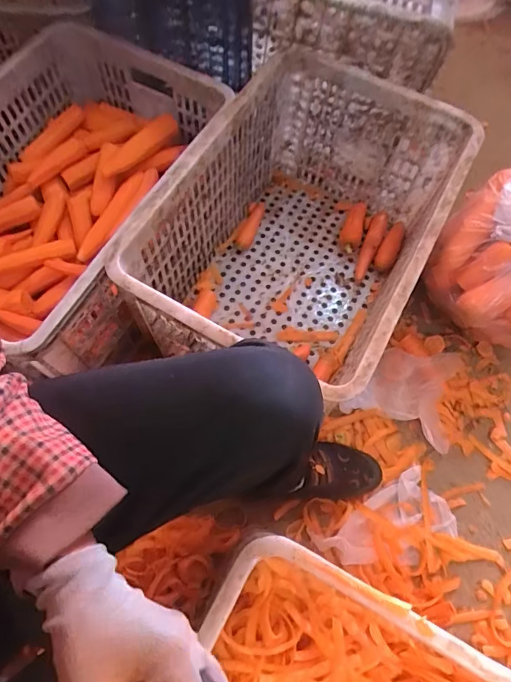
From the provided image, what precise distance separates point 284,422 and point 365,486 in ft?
1.362

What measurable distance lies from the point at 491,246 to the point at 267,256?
38.7 centimetres

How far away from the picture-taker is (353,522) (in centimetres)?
66.5

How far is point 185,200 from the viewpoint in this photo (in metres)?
0.623

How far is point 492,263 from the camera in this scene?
0.593m

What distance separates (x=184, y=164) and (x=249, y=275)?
0.271 meters

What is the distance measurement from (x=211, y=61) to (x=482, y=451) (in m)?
0.796

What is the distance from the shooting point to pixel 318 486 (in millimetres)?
657

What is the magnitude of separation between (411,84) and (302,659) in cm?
83.5

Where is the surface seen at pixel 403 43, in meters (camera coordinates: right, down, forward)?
(0.229, -0.458, 0.668)

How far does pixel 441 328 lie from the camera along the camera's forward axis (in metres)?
0.810

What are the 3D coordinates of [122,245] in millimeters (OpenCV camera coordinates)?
(-168, -120, 548)

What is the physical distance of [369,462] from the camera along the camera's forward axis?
26.91 inches

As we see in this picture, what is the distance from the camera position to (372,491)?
0.687 meters

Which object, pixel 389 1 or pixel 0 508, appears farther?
pixel 389 1

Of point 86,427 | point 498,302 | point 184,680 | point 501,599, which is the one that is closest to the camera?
point 184,680

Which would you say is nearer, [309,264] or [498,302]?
[498,302]

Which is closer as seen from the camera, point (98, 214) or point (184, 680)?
point (184, 680)

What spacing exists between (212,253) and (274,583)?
565 millimetres

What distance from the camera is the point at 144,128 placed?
683mm

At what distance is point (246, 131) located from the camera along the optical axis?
699mm

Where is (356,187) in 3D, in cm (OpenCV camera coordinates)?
(19.4, -29.5, 83.2)

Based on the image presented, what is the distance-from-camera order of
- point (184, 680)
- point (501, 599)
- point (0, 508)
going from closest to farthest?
point (184, 680), point (0, 508), point (501, 599)
